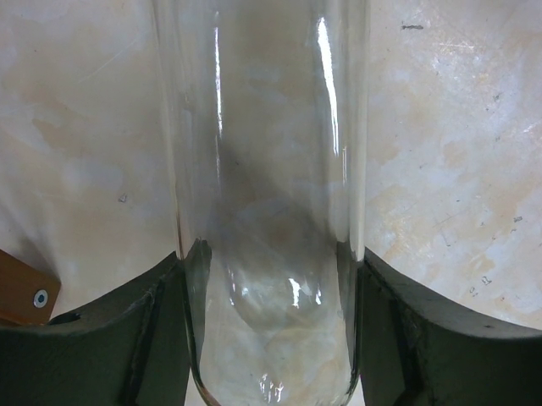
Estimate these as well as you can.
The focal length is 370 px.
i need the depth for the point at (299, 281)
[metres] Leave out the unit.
0.156
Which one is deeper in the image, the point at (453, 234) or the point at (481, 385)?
point at (453, 234)
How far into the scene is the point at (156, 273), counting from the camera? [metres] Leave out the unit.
0.106
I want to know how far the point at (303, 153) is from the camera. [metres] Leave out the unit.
0.140
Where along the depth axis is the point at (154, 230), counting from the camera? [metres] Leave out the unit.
0.157
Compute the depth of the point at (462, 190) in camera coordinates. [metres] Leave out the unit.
0.141
